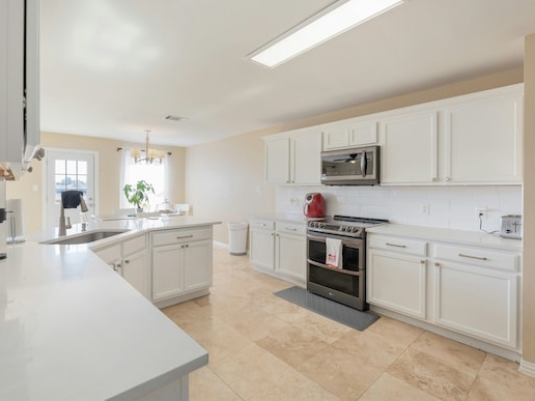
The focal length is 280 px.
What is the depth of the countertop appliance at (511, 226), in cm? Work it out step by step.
Edge pixels: (510, 214), (510, 238)
True size ≈ 19.6 cm
Size in pixels = 238 - 214 = 24 px
Distance = focal length × true size / size in pixels = 280 × 19.6 / 24 = 228.7 cm
